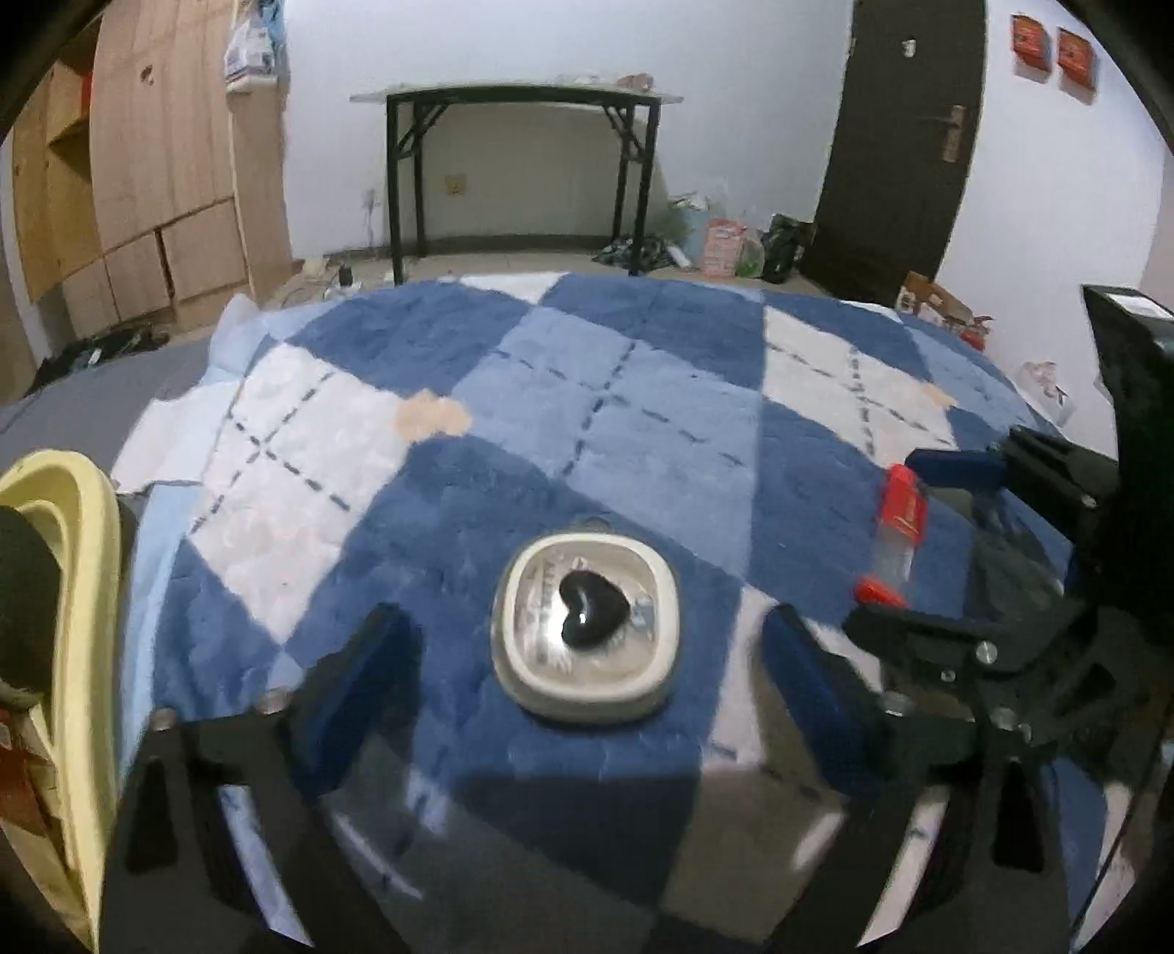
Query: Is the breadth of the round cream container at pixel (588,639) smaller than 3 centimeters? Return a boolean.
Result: False
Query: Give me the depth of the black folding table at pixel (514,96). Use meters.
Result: 1.072 meters.
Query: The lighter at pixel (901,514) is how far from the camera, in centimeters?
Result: 14.9 centimeters.
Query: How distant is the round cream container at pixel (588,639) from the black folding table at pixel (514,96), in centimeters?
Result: 165.1 centimeters.
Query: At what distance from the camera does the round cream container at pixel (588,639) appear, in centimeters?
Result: 9.2 centimeters.
